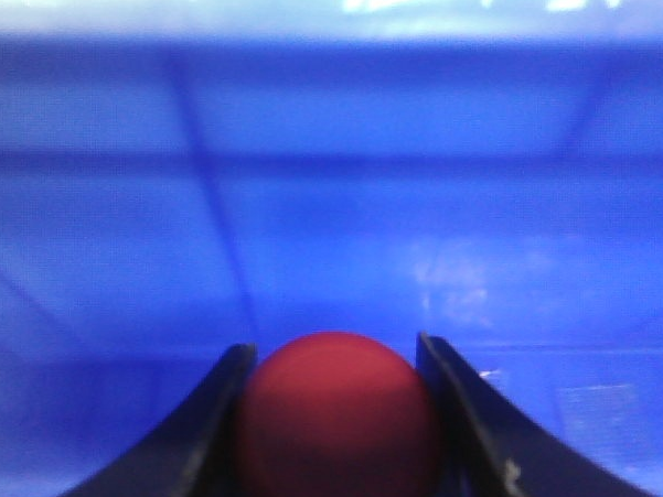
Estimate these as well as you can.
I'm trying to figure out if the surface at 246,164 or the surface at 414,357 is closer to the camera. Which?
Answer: The surface at 246,164
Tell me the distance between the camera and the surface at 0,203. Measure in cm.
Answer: 12.7 cm
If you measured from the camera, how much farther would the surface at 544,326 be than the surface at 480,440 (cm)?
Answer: 12.4 cm
